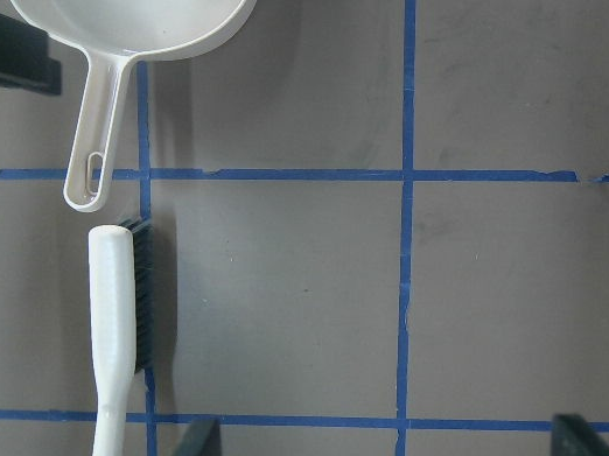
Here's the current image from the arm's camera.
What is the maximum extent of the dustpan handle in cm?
I make the dustpan handle about 13.1cm.
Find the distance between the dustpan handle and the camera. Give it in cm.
The depth is 44.9cm.
